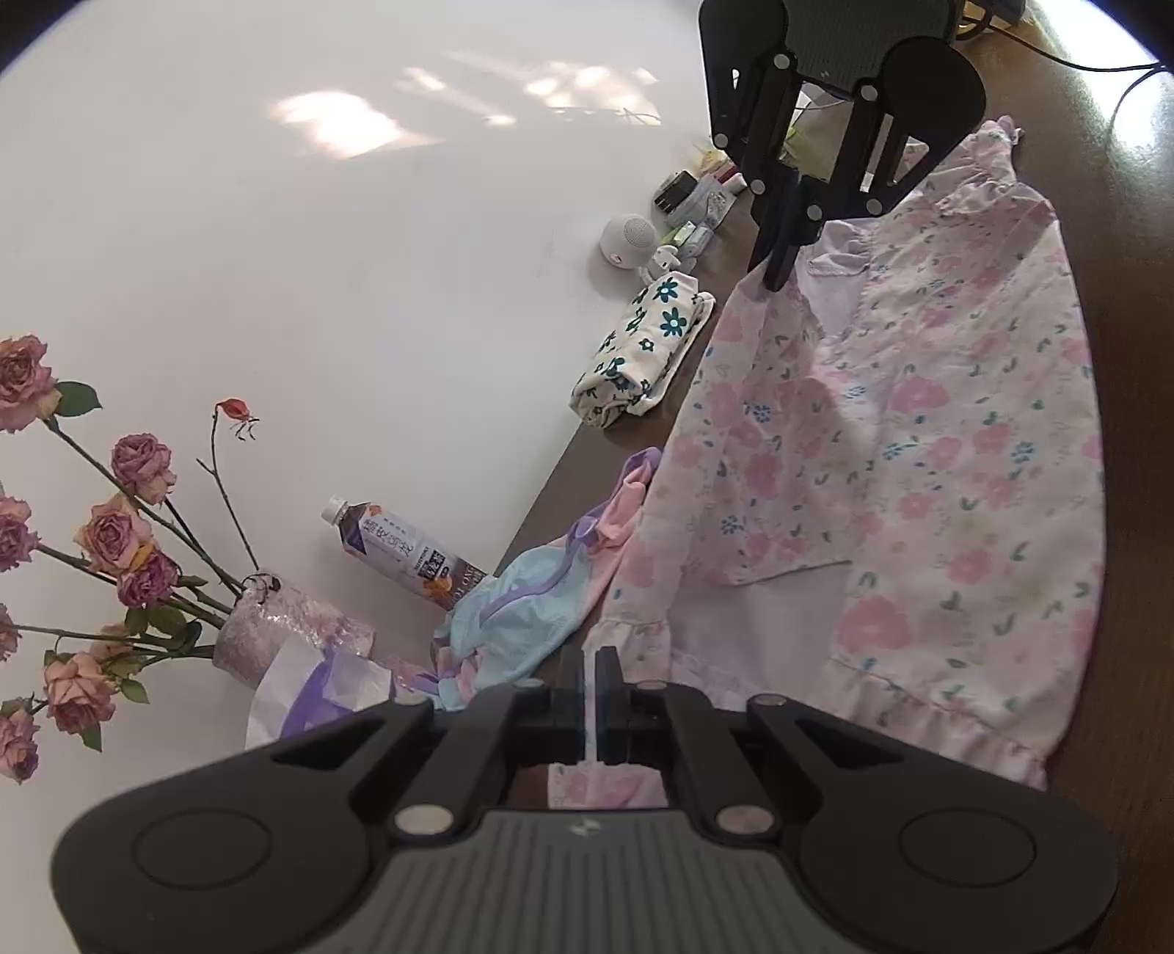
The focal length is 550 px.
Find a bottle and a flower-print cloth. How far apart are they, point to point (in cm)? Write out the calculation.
Bottle: pixel (385, 541), depth ≈ 56.0 cm
Flower-print cloth: pixel (919, 452), depth ≈ 19.6 cm
Difference across the image ≈ 35.9 cm
Depth difference = 56.0 − 19.6 = 36.4 cm
Total distance = √(difference across the image² + depth difference²) = √(35.9² + 36.4²) = 51.1 cm
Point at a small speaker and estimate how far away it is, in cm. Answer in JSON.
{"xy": [629, 236], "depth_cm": 69.1}
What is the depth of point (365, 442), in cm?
61.9
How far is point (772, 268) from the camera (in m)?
0.228
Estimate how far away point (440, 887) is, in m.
0.045
